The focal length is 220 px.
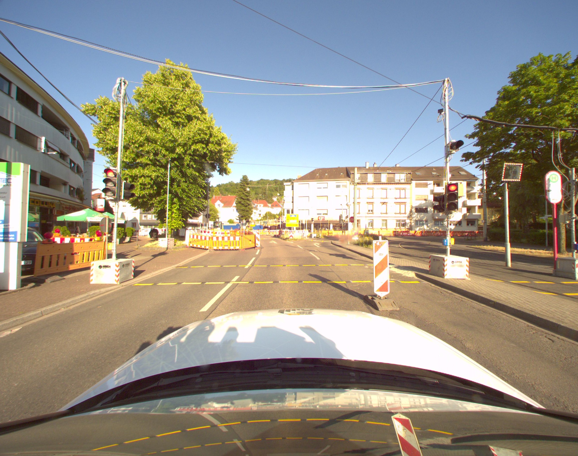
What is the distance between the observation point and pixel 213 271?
7.74m

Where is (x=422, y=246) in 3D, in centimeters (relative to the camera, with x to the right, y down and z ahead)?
(1162, 174, 1944)

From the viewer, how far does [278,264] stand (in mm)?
9305

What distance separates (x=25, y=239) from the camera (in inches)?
209

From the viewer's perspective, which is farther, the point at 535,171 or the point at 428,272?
the point at 535,171

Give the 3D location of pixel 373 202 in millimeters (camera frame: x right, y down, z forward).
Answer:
(17633, -5272, 47155)

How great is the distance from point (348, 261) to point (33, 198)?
10383 mm

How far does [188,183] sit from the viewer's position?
17312mm

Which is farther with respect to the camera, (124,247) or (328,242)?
(328,242)

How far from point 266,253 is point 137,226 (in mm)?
64340

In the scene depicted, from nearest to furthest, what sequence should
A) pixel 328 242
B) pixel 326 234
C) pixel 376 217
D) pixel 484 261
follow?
pixel 484 261 < pixel 328 242 < pixel 326 234 < pixel 376 217

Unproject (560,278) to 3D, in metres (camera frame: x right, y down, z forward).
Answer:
(8.69, 1.66, 7.03)

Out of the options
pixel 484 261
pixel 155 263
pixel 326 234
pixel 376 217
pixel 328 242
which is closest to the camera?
pixel 155 263

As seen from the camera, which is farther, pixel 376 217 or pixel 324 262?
pixel 376 217

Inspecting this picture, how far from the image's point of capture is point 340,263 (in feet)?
30.8

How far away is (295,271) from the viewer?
7.73 metres

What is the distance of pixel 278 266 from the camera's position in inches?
343

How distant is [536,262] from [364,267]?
32.1 feet

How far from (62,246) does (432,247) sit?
2187 centimetres

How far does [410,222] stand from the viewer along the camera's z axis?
4673cm

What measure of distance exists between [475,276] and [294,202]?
4407 cm

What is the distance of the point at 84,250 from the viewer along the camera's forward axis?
24.9ft

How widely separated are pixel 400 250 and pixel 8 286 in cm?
1793
